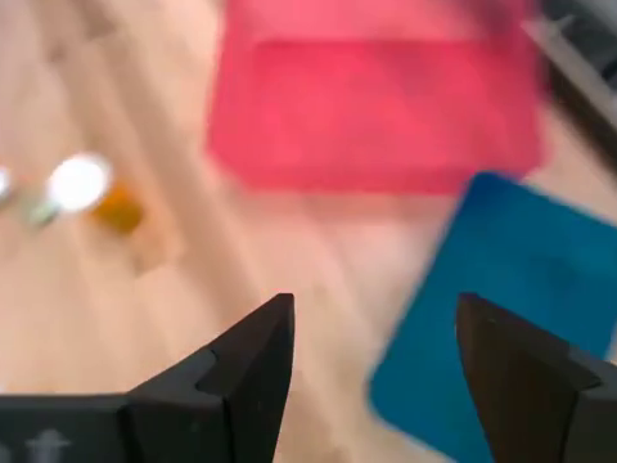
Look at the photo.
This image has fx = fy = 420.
Question: Along the gripper's forward direction, how far do the fingertips have left to the white cap at (81, 175)?
(a) 201 mm (b) 126 mm (c) 321 mm
Answer: a

Question: How far across, left or right, is the blue tray at (546, 261) from the jaws?
(a) 154 mm right (b) 154 mm left
Answer: a

Question: What is the lateral distance, with direction, from the gripper tips to the pink tray at (378, 91)?
(a) 42 mm left (b) 42 mm right
Answer: b

Question: Up or down, and how much, to bring the fingers in line with the pink tray at (378, 91) in the wrist camera picture?
(a) 43 mm down (b) 43 mm up
Answer: b

Question: how far do the fingers have to go forward to get to the pink tray at (378, 91)
(a) 68 mm (b) 326 mm (c) 149 mm (d) 31 mm
Answer: b

